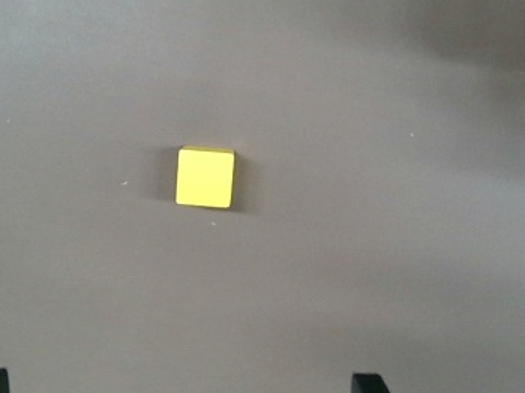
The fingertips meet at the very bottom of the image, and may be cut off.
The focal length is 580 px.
The approach-axis offset between the TCP and the yellow block is 36.5 cm.
